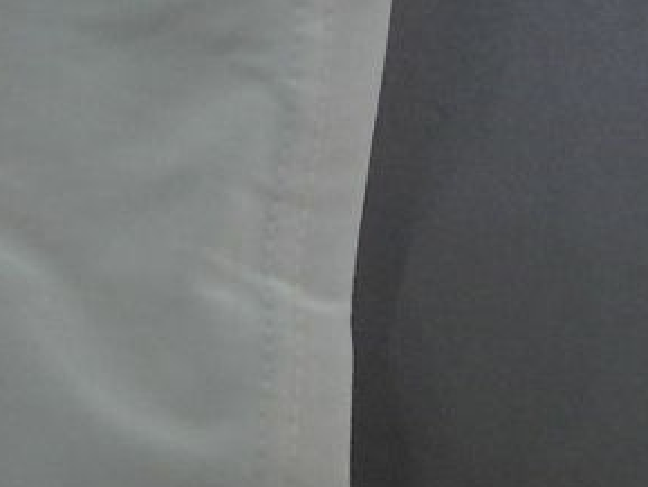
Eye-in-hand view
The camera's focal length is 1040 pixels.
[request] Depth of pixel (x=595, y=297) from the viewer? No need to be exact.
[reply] 218 mm
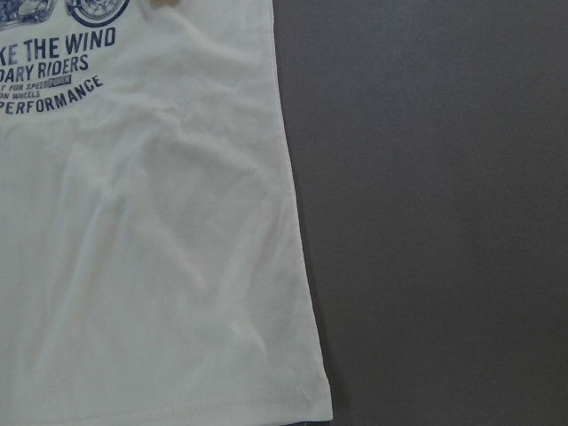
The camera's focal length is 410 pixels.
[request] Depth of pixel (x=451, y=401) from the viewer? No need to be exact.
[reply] 230 mm
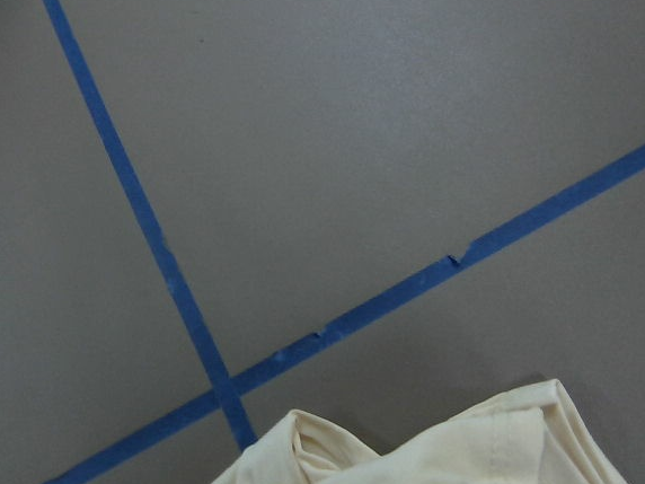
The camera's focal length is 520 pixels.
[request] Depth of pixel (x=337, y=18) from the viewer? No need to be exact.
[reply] 293 mm
